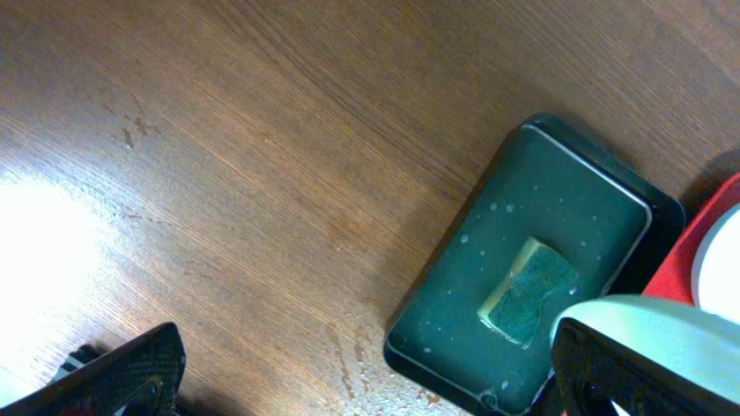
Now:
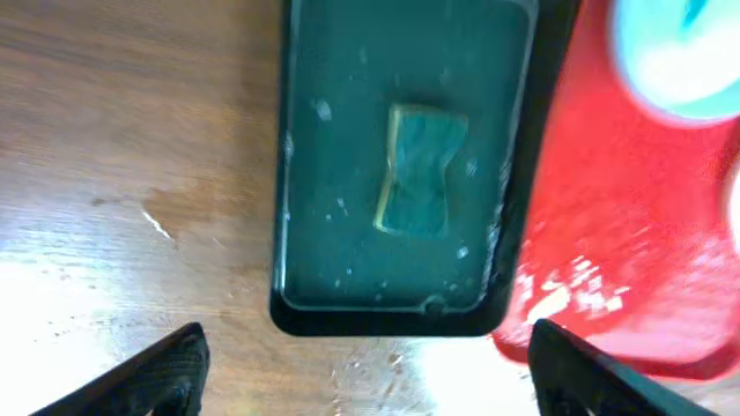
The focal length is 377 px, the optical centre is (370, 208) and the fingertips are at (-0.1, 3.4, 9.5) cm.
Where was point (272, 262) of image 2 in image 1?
[396, 309]
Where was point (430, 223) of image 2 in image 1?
[523, 332]
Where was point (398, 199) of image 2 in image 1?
[508, 303]
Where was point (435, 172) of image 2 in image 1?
[542, 297]
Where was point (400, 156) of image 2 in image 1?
[524, 274]
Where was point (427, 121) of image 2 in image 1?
[555, 260]
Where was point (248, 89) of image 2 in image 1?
[443, 180]
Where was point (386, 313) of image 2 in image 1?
[452, 386]
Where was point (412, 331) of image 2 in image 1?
[469, 408]
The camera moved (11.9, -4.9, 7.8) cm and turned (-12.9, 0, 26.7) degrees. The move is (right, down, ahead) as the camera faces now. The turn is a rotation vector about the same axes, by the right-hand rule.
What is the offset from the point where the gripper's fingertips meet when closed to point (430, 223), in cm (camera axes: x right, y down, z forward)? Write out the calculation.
In image 1: (523, 332)
Lens distortion: small
Corrected for the turn = (523, 332) rotated by (12.9, 0, -26.7) degrees = (538, 167)
Shift in x = 538 - 430 = 108 px
Pixels from centre = 538 - 370 = 168 px
Depth = (focal length · move right - pixels from centre · move ahead) / shift = (377 · 11.9 - 168 · 7.8) / 108 = (4486.3 - 1310.4) / 108 = 3175.9 / 108 = 29.4 cm
Right of the camera = (x - centre x) · depth / focal length = (430 - 370) · 29.4 / 377 = 4.7 cm
Down from the camera = (y - centre y) · depth / focal length = (223 - 208) · 29.4 / 377 = 1.2 cm
From the fingertips = (right, down, depth) - fingertips = (4.7, 1.2, 29.4) - (-0.1, 3.4, 9.5) = (4.8, -2.2, 19.9) cm
Between the fingers? no
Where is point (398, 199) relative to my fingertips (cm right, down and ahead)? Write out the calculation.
In image 1: (508, 303)
Lens distortion: small
Corrected for the turn = (508, 303) rotated by (12.9, 0, -26.7) degrees = (515, 149)
Shift in x = 515 - 398 = 117 px
Pixels from centre = 515 - 370 = 145 px
Depth = (focal length · move right - pixels from centre · move ahead) / shift = (377 · 11.9 - 145 · 7.8) / 117 = (4486.3 - 1131) / 117 = 3355.3 / 117 = 28.7 cm
Right of the camera = (x - centre x) · depth / focal length = (398 - 370) · 28.7 / 377 = 2.1 cm
Down from the camera = (y - centre y) · depth / focal length = (199 - 208) · 28.7 / 377 = -0.7 cm
From the fingertips = (right, down, depth) - fingertips = (2.1, -0.7, 28.7) - (-0.1, 3.4, 9.5) = (2.2, -4.1, 19.2) cm
Between the fingers? no
